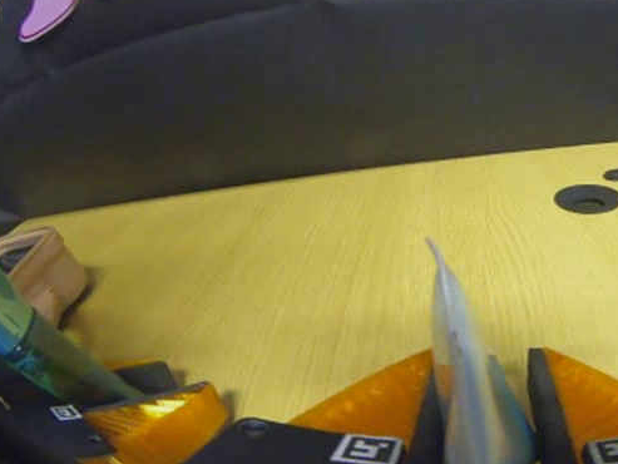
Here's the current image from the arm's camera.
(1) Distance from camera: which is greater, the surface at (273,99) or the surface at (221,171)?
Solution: The surface at (221,171).
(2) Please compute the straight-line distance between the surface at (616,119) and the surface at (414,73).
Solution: 10.0 inches.
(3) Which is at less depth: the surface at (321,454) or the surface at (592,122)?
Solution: The surface at (321,454).
